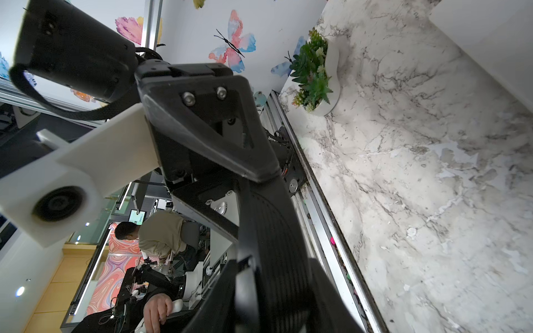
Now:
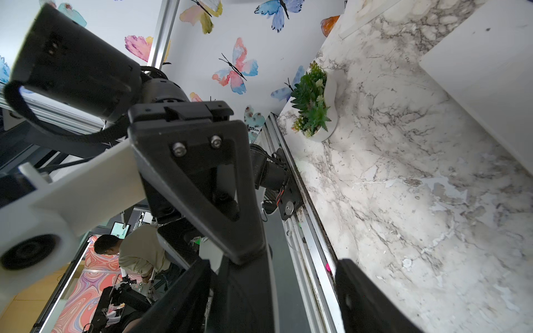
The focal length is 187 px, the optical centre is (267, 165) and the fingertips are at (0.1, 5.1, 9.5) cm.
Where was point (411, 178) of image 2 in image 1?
[418, 146]
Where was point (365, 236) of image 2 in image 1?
[369, 208]
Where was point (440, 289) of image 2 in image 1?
[445, 255]
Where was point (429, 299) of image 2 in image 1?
[433, 265]
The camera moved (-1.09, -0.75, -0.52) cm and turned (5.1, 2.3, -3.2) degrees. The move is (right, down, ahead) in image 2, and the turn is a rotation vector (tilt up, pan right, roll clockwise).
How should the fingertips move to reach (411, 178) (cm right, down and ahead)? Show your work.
Same point in image 1: (418, 146)
Lens distortion: small
Corrected for the turn = (418, 146) rotated by (-5.1, -2.3, 3.2) degrees = (406, 171)
Shift in y = 171 - 178 = -7 px, too small to triangulate
Depth by eye ≈ 24.4 cm
Right of the camera = (x - centre x) · depth / focal length = (411 - 267) · 24.4 / 187 = 18.8 cm
Down from the camera = (y - centre y) · depth / focal length = (178 - 165) · 24.4 / 187 = 1.7 cm
Offset = (right, down, depth) - fingertips = (18.8, 1.7, 24.4) - (0.1, 5.1, 9.5) = (18.7, -3.4, 14.9) cm
Between the fingers? no
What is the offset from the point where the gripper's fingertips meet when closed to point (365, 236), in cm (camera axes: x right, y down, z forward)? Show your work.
Same point in image 1: (369, 208)
Lens distortion: small
Corrected for the turn = (369, 208) rotated by (-5.1, -2.3, 3.2) degrees = (359, 230)
Shift in x = 359 - 365 = -6 px, too small to triangulate
Depth by eye ≈ 27.3 cm
Right of the camera ≈ 14.3 cm
Down from the camera ≈ 9.8 cm
Offset = (right, down, depth) - fingertips = (14.3, 9.8, 27.3) - (0.1, 5.1, 9.5) = (14.2, 4.7, 17.8) cm
Between the fingers? no
